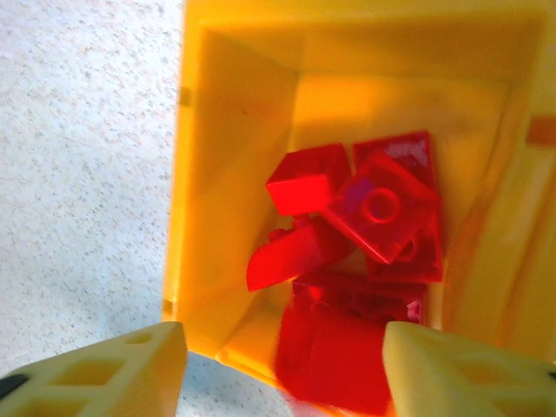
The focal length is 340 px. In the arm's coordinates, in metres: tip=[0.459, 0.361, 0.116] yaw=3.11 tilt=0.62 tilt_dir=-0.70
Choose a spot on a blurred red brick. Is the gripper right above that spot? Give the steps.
Blurred red brick: at (343, 352)
Going straight down, the gripper lands at: (364, 272)
Gap right in the picture ~ 0.005 m (measured in the arm's xy plane; from this camera angle, the point appears left of the landing spot)
Gap up in the picture ~ -0.021 m
Picture right, in the arm's axes = (cos(yaw), sin(yaw)) = (cos(3.11), sin(3.11)) = (-1.000, 0.032)
Picture up, in the arm's axes = (-sin(yaw), cos(yaw)) = (-0.032, -1.000)
Move = gap right * picture right + gap up * picture up = 0.005 * (-1.000, 0.032) + (-0.021) * (-0.032, -1.000) = (-0.004, 0.021) m
Target = tip + move = (0.459, 0.361) + (-0.004, 0.021) = (0.455, 0.382) m
Length of the move = sqrt((-0.004)**2 + 0.021**2) = 0.021 m
Lined up (within 0.02 m)? 0.021 >= 0.02, so no
